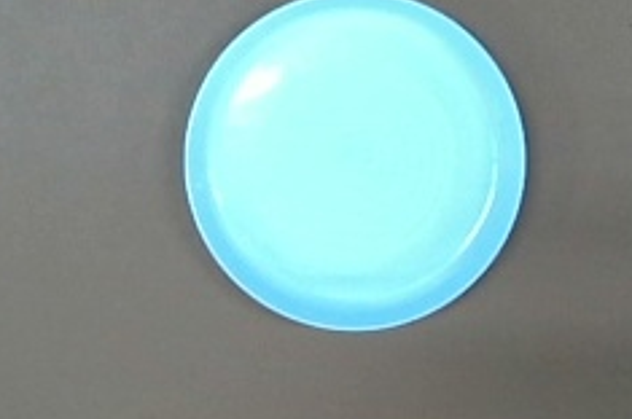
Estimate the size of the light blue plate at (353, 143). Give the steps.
Actual span ≈ 18.5 cm
Edges: (235, 280), (474, 41)
Apparent span = √((474 − 235)² + (280 − 41)²) = 338 px
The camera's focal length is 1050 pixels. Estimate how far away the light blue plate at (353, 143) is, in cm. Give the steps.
Depth = focal length × actual span ÷ apparent span = 1050 × 18.5 ÷ 338 = 57.5 cm
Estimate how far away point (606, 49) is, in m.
0.581
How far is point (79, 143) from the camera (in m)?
0.584
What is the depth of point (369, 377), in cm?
59.9
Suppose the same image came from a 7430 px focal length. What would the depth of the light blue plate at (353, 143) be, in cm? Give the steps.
Depth = focal length × actual span ÷ apparent span = 7430 × 18.5 ÷ 338 = 406.7 cm
